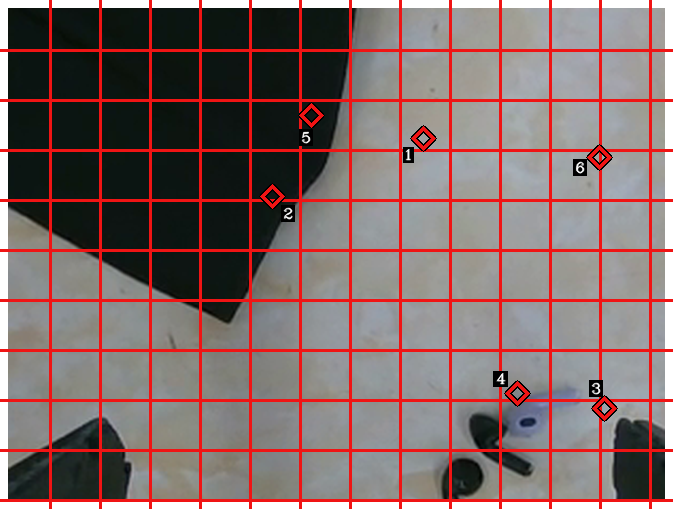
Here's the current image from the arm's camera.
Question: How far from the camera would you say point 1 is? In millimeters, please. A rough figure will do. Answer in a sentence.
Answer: From where the picture was taken, point 1 is about 378 millimetres away.

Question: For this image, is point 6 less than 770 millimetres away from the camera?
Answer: yes

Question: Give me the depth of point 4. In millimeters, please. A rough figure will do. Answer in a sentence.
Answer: Measured from the camera, point 4 is 338 millimetres away.

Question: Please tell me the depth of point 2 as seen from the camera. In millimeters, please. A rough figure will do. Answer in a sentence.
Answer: From the lens, point 2 is about 360 millimetres away.

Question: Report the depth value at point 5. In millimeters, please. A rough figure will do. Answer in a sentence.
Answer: The scene depth at point 5 is 370 millimetres.

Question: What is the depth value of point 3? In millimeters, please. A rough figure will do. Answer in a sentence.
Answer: From the lens, point 3 is about 331 millimetres away.

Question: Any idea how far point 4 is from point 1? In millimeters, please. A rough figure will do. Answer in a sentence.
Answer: The segment joining point 4 and point 1 has a length of 121 millimetres.

